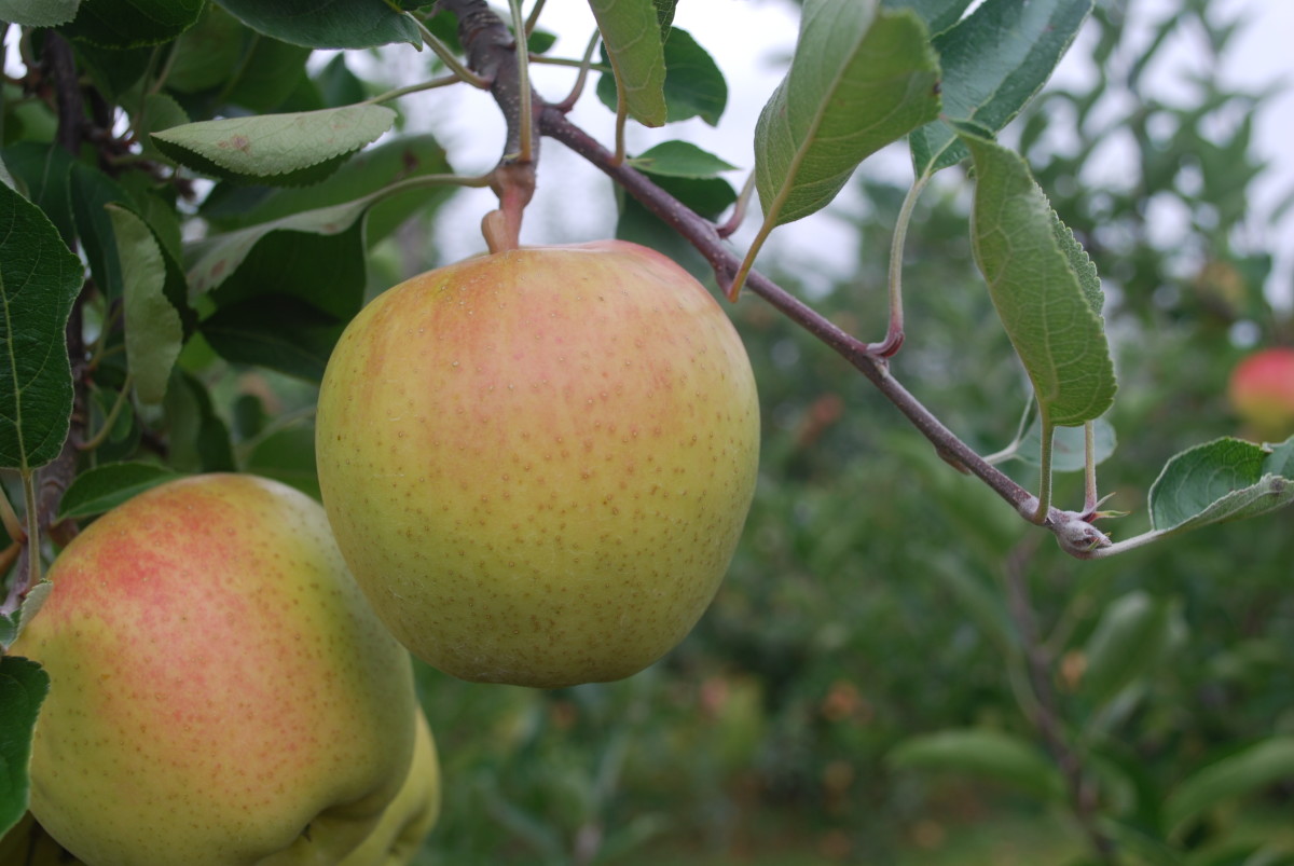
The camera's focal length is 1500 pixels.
**Question:** Does the green leaf at column 1037, row 291 sit beyond the 10 centimeters mark from the camera?
**Answer:** yes

**Question:** In this photo, does point column 601, row 344 lie less than 40 centimeters from the point the shot was taken from?
**Answer:** yes

**Question:** Could you estimate how far the yellow-green apple at column 541, row 458 is from the camera? (Unit: centimeters) Just the number.
**Answer:** 27.0

**Question:** How far is point column 700, row 372 from where the picture was taken? (Unit: centimeters) Just the number.
**Answer:** 28.5

**Question:** Find out if point column 650, row 550 is farther than 70 centimeters from the camera
**Answer:** no

**Question:** What's the z-distance of point column 468, row 311 from the camera? (Unit: centimeters) Just the number.
**Answer:** 27.8

